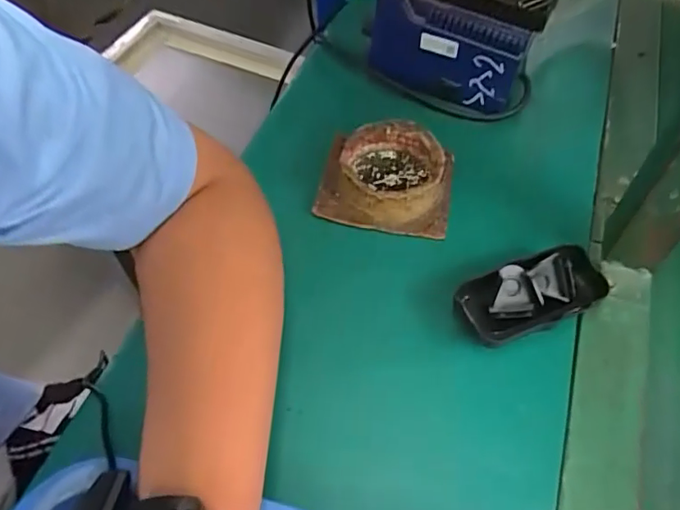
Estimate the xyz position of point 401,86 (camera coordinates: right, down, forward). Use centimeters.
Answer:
(6.3, -17.0, 53.9)

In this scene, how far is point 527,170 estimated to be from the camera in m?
0.655

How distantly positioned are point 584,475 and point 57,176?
344mm

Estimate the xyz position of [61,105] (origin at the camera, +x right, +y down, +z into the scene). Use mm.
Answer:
(-129, -70, 261)

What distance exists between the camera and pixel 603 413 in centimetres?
34.8

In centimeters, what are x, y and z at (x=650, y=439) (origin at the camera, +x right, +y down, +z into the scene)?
(20.7, 12.3, 34.4)

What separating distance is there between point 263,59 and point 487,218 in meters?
0.457

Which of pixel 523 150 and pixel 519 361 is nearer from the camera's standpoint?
pixel 519 361

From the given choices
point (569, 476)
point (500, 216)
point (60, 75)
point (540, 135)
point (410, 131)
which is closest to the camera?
point (60, 75)

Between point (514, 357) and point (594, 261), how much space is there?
0.332ft

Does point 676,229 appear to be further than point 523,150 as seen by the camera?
No

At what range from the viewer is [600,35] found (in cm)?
63.0

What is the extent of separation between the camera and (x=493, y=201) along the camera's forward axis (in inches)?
26.72

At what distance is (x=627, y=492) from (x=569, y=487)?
0.037 m

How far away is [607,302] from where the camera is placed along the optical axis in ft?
1.298

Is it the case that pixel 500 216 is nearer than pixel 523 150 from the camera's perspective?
No

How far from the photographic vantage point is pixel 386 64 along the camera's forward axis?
53.0cm

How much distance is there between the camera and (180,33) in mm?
953

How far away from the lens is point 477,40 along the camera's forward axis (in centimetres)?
48.0

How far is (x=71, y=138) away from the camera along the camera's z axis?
0.853 ft

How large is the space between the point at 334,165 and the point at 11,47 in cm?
25.8

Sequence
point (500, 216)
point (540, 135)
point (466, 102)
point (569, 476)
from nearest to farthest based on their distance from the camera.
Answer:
point (569, 476) < point (466, 102) < point (540, 135) < point (500, 216)

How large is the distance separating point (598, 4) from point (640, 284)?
1.221 ft
